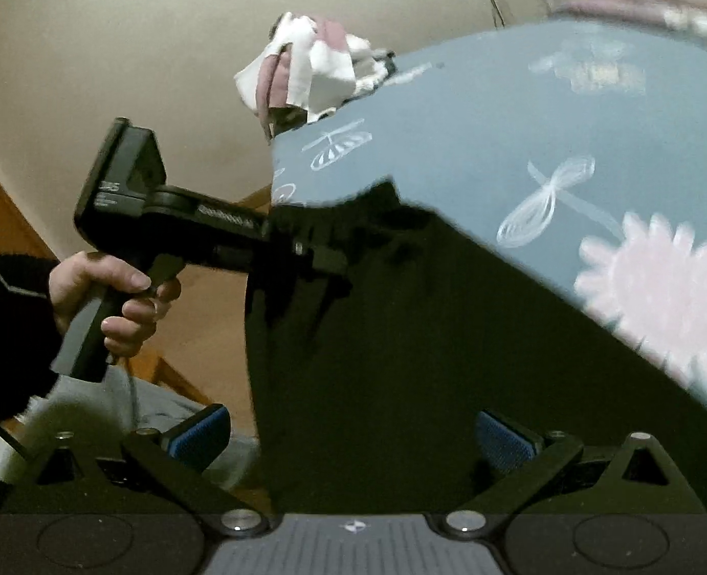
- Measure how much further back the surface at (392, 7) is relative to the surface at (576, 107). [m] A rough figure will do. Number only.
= 0.92
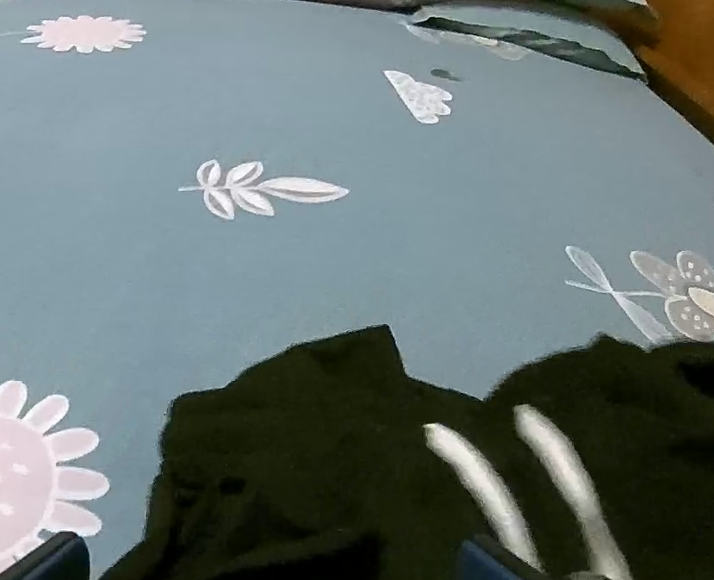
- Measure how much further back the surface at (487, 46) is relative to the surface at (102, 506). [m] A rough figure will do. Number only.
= 0.66
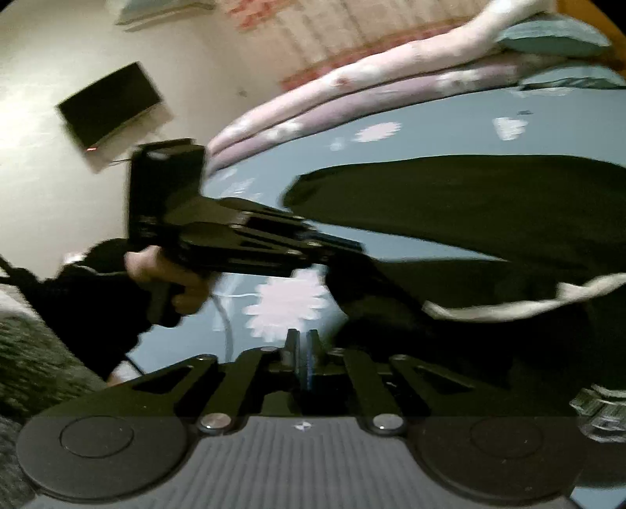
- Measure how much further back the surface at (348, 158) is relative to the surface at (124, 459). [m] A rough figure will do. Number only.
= 0.67
